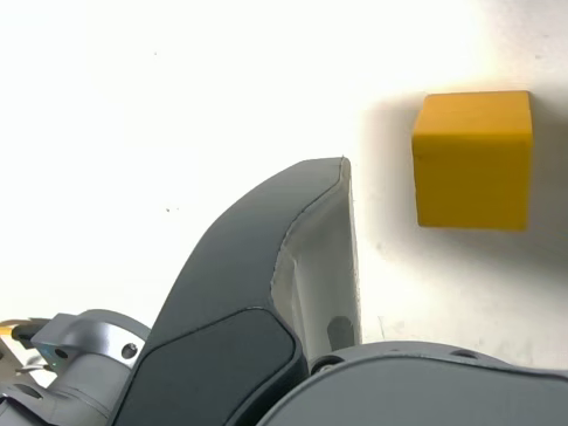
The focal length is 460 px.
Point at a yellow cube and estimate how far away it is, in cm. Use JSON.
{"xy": [471, 136], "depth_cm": 15.5}
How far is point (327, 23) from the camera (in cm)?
18.6
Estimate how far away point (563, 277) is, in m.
0.22
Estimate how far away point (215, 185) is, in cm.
25.2
